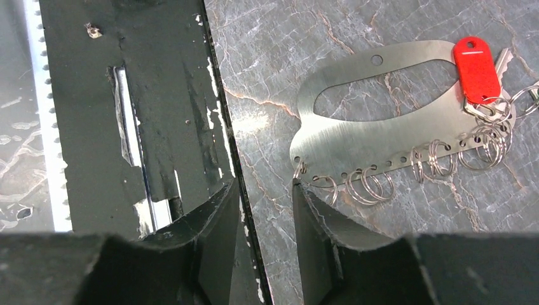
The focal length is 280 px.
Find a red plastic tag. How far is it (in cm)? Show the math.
Pixel: (477, 68)
Opposite edges: (459, 75), (493, 65)
Span in pixels = sqrt((493 - 459)**2 + (75 - 65)**2) = 35 px
Real span ~ 2.2 cm
Distance = focal length * real span / span in pixels = 280 * 2.2 / 35 = 17.6 cm
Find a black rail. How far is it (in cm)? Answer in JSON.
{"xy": [159, 95], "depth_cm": 19.1}
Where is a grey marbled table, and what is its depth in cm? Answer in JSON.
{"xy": [267, 51], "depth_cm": 19.3}
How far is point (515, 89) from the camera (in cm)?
18.2
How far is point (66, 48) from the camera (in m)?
0.194
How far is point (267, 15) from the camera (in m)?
0.196
